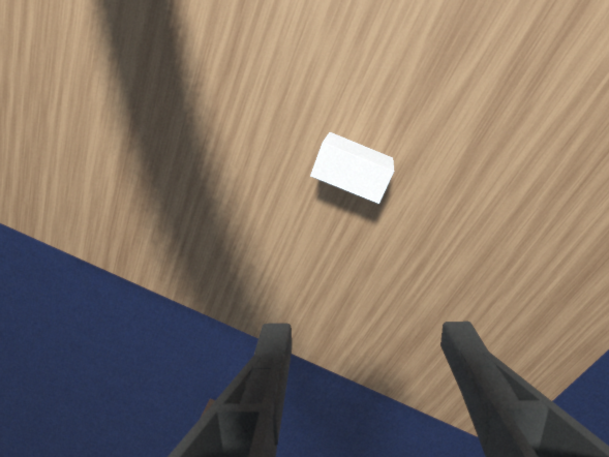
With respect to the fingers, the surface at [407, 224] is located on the right.
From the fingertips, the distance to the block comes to 28 cm.
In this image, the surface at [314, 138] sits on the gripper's left.
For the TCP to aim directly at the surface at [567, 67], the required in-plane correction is 21 cm right and 9 cm up.
